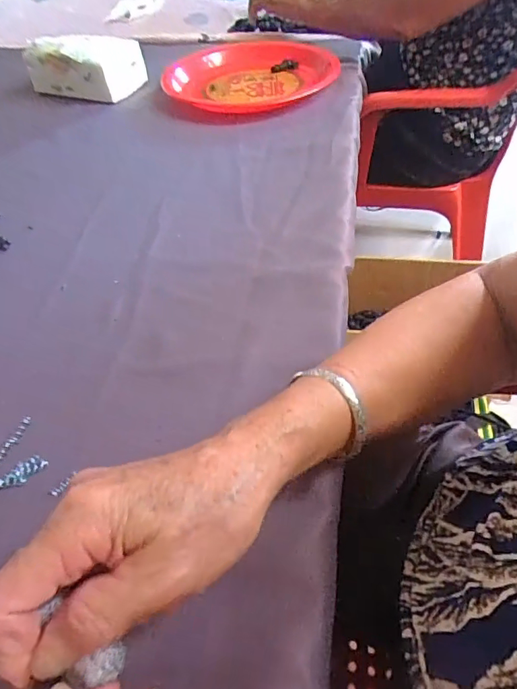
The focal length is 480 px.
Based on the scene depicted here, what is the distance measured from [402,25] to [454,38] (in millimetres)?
86

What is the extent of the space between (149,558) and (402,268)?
84.8 cm

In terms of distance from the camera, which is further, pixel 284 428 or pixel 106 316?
pixel 106 316

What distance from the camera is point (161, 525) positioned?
187mm

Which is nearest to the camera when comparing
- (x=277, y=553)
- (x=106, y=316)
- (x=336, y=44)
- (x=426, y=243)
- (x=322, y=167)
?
(x=277, y=553)

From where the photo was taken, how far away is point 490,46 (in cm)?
73.3

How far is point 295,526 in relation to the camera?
0.275 meters

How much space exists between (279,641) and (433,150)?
81.4 centimetres

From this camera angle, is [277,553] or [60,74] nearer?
[277,553]

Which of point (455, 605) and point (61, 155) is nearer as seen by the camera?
point (455, 605)

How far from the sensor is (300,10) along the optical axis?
2.728 feet

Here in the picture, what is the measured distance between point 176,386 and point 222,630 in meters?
0.165

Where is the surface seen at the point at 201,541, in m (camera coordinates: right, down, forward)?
(-0.023, 0.078, 0.191)

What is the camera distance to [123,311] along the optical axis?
1.349ft

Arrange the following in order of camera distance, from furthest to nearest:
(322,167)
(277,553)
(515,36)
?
(515,36) → (322,167) → (277,553)

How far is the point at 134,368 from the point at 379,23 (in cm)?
67.6

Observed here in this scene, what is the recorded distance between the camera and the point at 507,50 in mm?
727

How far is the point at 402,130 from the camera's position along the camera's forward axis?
0.798 m

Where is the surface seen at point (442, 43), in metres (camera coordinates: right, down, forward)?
(0.287, -0.469, 0.752)

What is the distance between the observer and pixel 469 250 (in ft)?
3.568

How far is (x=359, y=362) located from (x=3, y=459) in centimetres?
24.2

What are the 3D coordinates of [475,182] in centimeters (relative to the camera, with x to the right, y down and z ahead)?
(41.2, -30.7, 91.6)

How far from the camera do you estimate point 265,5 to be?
854 mm
